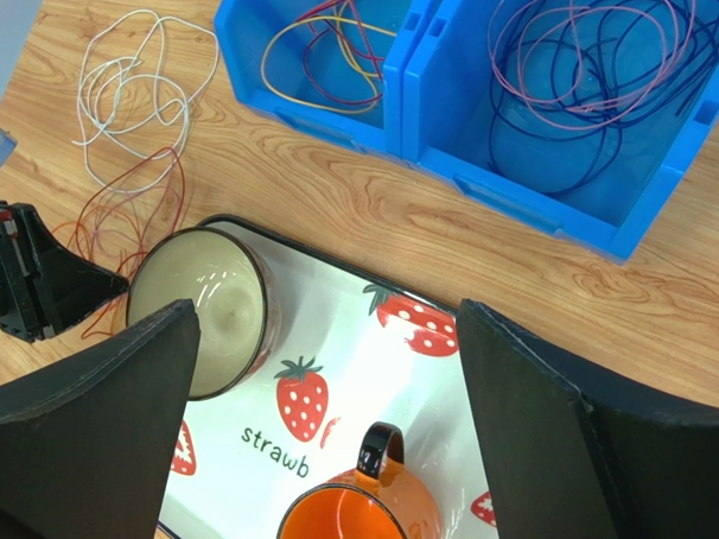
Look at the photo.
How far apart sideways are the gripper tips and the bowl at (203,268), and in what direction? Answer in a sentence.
I need to move sideways to line up with the bowl at (203,268), and the move is 10.4 centimeters to the left.
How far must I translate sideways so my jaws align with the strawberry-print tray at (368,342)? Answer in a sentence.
The lateral offset of the strawberry-print tray at (368,342) from the gripper fingertips is 3.1 centimeters to the right.
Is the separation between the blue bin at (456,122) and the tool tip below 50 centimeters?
yes
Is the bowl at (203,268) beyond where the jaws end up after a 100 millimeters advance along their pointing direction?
yes
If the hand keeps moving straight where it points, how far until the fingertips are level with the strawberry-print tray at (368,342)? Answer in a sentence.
Counting only the direction the gripper points, the strawberry-print tray at (368,342) is ahead of the jaw tips by 11.5 centimeters.
